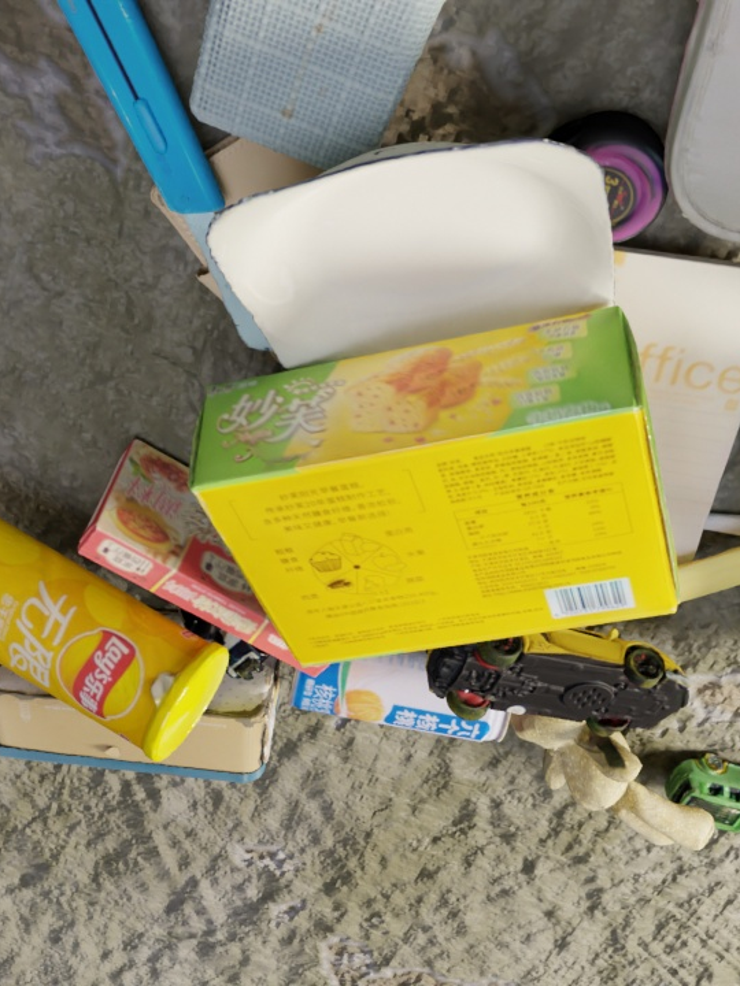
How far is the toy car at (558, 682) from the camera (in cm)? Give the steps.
Edges: (426, 680), (685, 680)
True size ≈ 14.8 cm
Size in pixels = 685 − 426 = 259 px
Focal length ≈ 1260 px
Distance = focal length × true size ÷ size in pixels = 1260 × 14.8 ÷ 259 = 72.0 cm
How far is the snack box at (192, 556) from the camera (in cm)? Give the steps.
Edges: (81, 539), (323, 668)
True size ≈ 15.5 cm
Size in pixels = √((323 − 81)² + (668 − 539)²) = 274 px
Distance = focal length × true size ÷ size in pixels = 1260 × 15.5 ÷ 274 = 71.3 cm
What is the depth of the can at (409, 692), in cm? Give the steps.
Edges: (294, 677), (508, 715)
True size ≈ 13.4 cm
Size in pixels = √((508 − 294)² + (715 − 677)²) = 217 px
Distance = focal length × true size ÷ size in pixels = 1260 × 13.4 ÷ 217 = 77.8 cm
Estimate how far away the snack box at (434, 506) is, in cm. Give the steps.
Edges: (202, 509), (651, 432)
True size ≈ 22.5 cm
Size in pixels = √((651 − 202)² + (509 − 432)²) = 456 px
Distance = focal length × true size ÷ size in pixels = 1260 × 22.5 ÷ 456 = 62.2 cm
